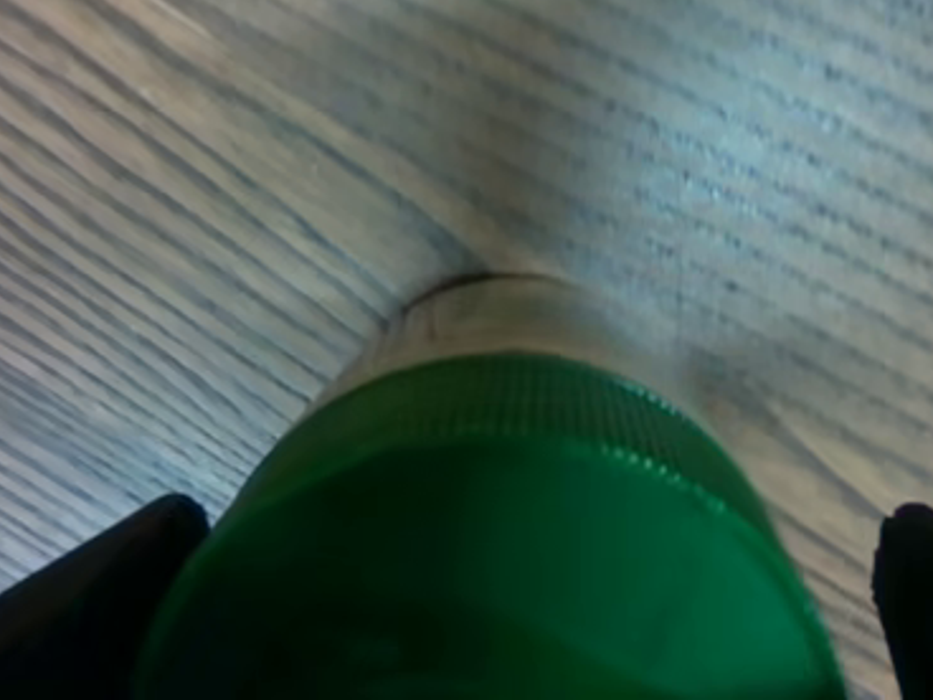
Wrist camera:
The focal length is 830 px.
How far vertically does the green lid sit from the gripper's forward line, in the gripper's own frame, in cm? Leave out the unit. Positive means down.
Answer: -2.0
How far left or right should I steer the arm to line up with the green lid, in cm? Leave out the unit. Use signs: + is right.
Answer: -0.5
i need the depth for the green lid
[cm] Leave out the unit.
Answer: 6.9
